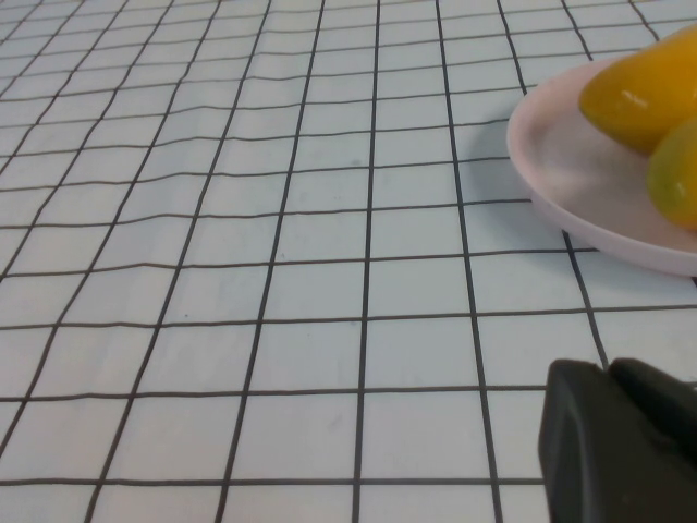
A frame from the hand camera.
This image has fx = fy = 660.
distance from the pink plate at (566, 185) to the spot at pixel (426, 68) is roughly 17.2 cm
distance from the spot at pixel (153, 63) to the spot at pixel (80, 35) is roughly 11.9 cm
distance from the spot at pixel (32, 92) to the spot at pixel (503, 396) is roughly 45.0 cm
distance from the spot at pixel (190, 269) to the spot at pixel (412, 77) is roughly 22.5 cm
